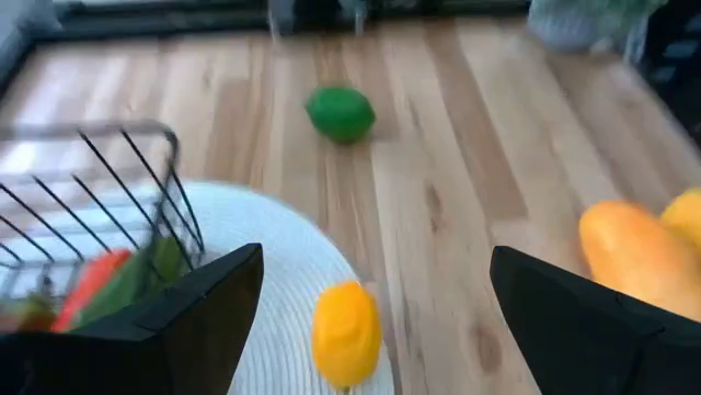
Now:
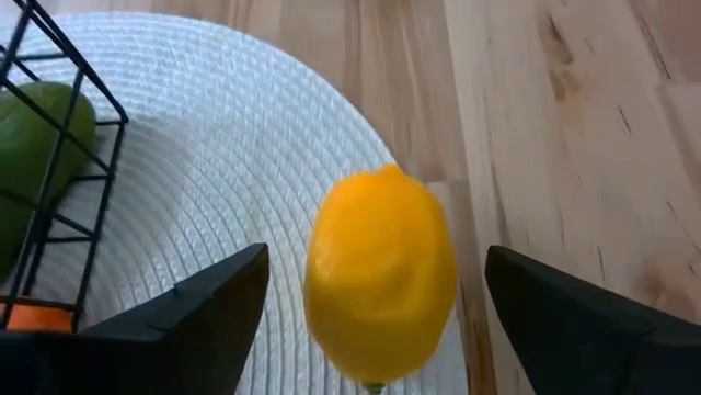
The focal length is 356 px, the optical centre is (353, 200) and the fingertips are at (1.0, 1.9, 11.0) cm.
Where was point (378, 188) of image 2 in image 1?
[346, 292]
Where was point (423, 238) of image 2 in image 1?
[365, 313]
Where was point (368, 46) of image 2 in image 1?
[335, 205]
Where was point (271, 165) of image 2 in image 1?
[287, 278]
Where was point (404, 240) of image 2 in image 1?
[357, 315]
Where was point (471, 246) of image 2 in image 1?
[389, 317]
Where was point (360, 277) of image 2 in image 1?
[337, 334]
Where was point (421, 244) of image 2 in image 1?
[364, 315]
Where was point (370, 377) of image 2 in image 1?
[344, 383]
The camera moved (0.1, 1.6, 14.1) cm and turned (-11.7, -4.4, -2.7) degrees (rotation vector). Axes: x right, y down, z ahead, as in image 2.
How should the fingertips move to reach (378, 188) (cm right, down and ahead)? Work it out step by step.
Match in image 1: (346, 292)
Lens distortion: small, but the point shifts too little to triangulate reliably
Depth by eye ≈ 11.0 cm
Right of the camera = (x - centre x) * depth / focal length = (378 - 353) * 11.0 / 356 = 0.8 cm
Down from the camera = (y - centre y) * depth / focal length = (188 - 200) * 11.0 / 356 = -0.4 cm
From the fingertips = (right, down, depth) - fingertips = (0.8, -0.4, 11.0) - (1.0, 1.9, 11.0) = (-0.2, -2.3, 0.0) cm
Would closing now pinch that exact spot? no
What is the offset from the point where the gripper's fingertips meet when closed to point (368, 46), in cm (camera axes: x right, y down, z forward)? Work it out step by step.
Match in image 1: (335, 205)
Lens distortion: small
Corrected for the turn = (335, 205) rotated by (11.7, 4.4, 2.7) degrees = (364, 131)
Disparity in y = 131 - 46 = 85 px
Pixels from centre = 131 - 200 = -69 px
Depth = (focal length * move down - pixels from centre * move ahead) / disparity = (356 * 1.6 - (-69) * 14.1) / 85 = (569.6 - (-972.9)) / 85 = 1542.5 / 85 = 18.1 cm
Right of the camera = (x - centre x) * depth / focal length = (368 - 353) * 18.1 / 356 = 0.8 cm
Down from the camera = (y - centre y) * depth / focal length = (46 - 200) * 18.1 / 356 = -7.8 cm
From the fingertips = (right, down, depth) - fingertips = (0.8, -7.8, 18.1) - (1.0, 1.9, 11.0) = (-0.2, -9.7, 7.1) cm
Would closing now pinch that exact spot? no
